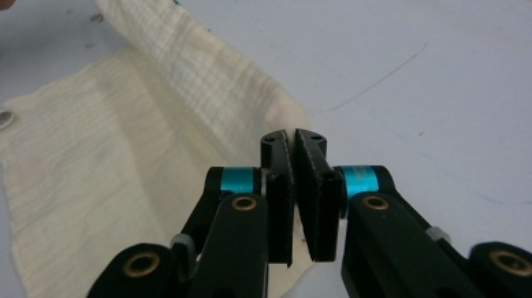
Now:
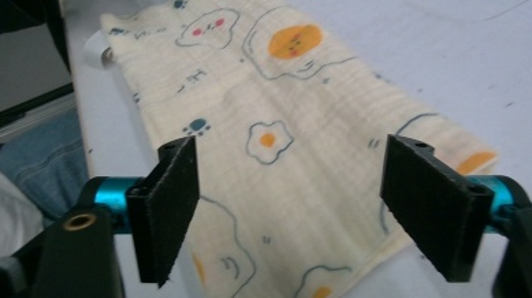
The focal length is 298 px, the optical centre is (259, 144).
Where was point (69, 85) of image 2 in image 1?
hidden
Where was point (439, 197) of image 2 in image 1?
on the gripper
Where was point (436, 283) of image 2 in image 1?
out of view
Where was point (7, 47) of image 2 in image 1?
out of view
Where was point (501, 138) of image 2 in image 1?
hidden
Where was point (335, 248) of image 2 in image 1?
out of view
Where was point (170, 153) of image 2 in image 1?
on the gripper
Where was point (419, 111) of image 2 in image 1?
hidden
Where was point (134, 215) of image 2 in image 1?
on the gripper
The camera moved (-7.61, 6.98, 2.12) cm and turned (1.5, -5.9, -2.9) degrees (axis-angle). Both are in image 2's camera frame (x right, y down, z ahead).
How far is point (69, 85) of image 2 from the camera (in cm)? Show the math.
Same point in image 1: hidden, so can't triangulate
Depth by eye: about 134.3 cm
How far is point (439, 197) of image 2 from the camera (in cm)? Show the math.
Same point in image 1: it moves with the camera, so can't triangulate
Depth by eye: about 7.4 cm
